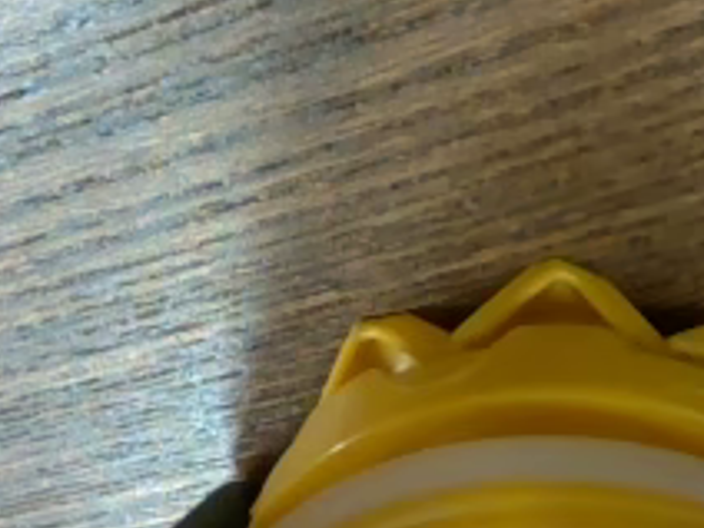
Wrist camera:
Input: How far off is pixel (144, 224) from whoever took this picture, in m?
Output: 0.090 metres
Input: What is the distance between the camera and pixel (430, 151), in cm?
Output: 8.1 centimetres
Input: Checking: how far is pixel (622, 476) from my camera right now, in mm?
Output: 69 millimetres
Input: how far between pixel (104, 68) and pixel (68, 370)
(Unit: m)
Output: 0.029 metres
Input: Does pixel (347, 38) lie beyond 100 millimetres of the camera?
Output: no
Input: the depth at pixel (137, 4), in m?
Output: 0.079 metres
